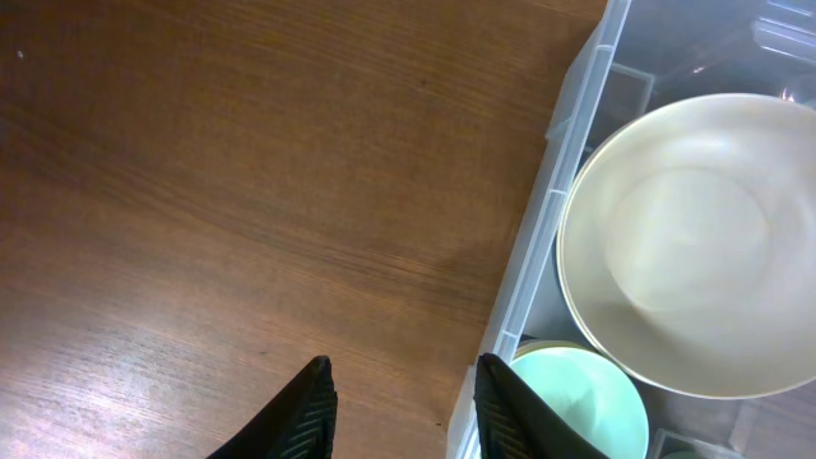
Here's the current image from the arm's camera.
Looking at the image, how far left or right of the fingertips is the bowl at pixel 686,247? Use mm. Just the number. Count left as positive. -220
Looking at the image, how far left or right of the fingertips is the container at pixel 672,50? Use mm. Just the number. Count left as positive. -201
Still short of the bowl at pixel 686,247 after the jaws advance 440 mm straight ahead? no
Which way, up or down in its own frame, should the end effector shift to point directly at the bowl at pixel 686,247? down
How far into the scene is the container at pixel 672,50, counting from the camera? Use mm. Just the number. 314
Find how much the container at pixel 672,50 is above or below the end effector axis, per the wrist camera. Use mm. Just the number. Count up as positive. 58
